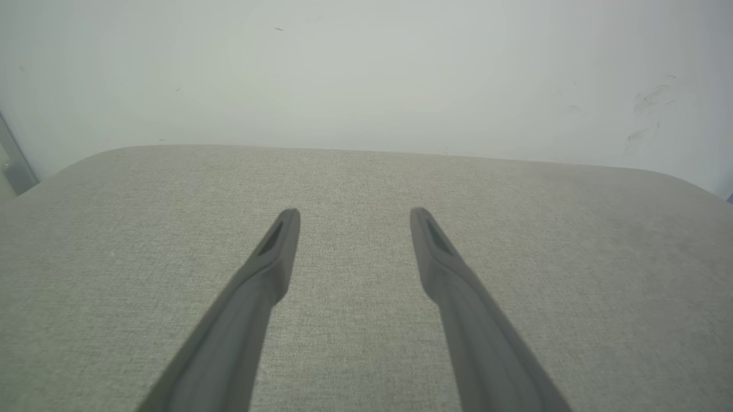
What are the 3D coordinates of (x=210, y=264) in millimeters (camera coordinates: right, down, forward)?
(-130, 58, 234)

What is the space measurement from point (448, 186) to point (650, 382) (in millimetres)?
254

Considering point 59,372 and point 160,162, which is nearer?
point 59,372

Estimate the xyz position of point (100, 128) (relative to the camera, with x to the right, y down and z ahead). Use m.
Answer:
(-0.582, -0.146, 0.594)

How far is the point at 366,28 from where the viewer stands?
1.708ft

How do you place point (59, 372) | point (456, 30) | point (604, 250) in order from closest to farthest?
point (59, 372) < point (604, 250) < point (456, 30)

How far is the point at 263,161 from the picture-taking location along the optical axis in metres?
0.412

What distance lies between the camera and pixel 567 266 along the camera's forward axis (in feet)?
0.860

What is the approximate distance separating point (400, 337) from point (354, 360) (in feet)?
0.118

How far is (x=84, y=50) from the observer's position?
50.9 centimetres

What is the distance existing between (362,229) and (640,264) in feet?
0.934

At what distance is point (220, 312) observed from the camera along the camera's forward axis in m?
0.065

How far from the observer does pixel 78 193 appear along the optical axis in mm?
315

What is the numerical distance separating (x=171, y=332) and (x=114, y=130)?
635 mm

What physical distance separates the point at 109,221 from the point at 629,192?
0.667 meters

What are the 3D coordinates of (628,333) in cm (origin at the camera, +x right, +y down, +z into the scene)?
(20.9, 11.1, 21.0)

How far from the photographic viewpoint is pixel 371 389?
0.550 feet

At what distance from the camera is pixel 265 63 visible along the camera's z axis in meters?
0.543

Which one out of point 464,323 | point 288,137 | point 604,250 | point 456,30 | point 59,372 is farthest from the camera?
point 288,137

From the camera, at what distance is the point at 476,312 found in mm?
65

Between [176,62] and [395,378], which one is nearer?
[395,378]

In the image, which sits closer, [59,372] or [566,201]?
[59,372]

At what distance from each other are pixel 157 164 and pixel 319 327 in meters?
0.349
